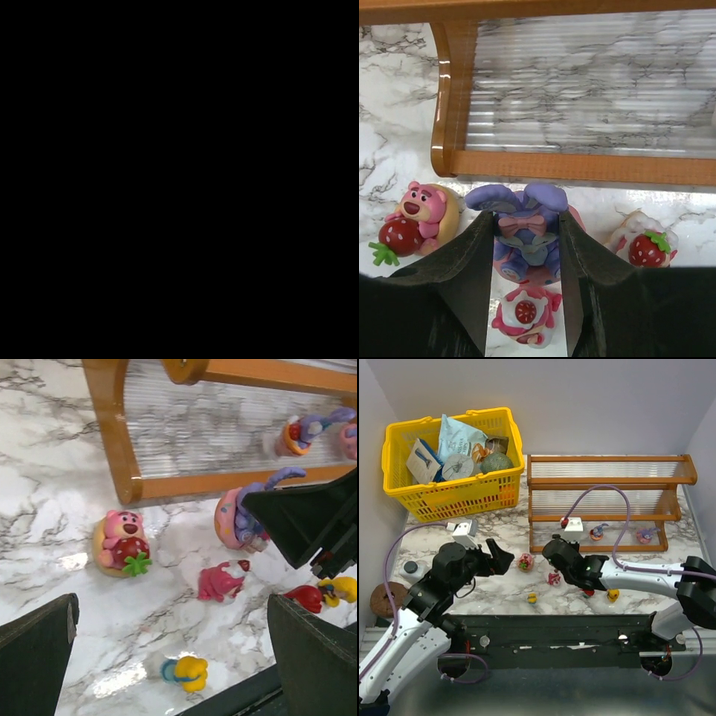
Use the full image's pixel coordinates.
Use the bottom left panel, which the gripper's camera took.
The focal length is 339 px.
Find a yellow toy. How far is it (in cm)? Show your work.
Location: (188, 671)
Opposite edges: (184, 656), (184, 689)
Apparent size = 689 − 656 = 33 px
Real size ≈ 2.9 cm
Depth = focal length × real size ÷ apparent size = 339 × 2.9 ÷ 33 = 29.8 cm
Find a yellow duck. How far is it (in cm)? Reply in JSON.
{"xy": [343, 588], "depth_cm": 44.5}
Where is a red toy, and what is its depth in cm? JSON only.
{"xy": [306, 598], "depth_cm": 40.5}
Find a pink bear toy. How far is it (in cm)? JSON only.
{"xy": [123, 544], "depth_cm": 29.2}
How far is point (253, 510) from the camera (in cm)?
28.7
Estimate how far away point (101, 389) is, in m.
0.329
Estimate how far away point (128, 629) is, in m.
0.329
